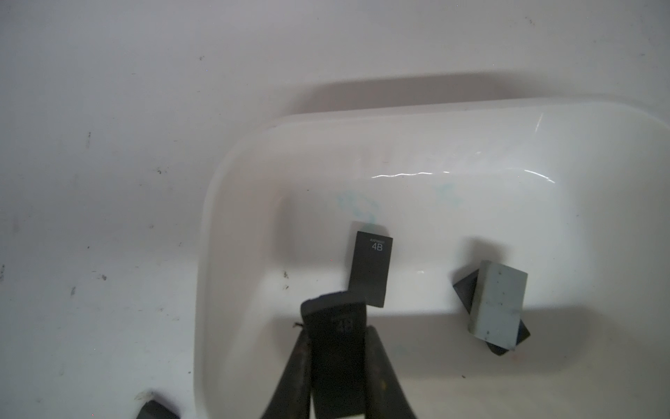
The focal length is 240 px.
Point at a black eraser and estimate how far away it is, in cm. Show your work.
Position in the image: (371, 262)
Endpoints: (351, 266), (388, 272)
Size in the image = √((388 - 351)² + (272 - 266)²) = 37 px
Actual size ≈ 2.5 cm
Distance from the camera = focal length · actual size / size in the image = 240 · 2.5 / 37 = 16.2 cm
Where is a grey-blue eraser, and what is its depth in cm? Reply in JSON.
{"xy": [501, 281], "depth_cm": 14.5}
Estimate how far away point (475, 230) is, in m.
0.169
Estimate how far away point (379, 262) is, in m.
0.160
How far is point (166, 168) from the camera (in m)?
0.195
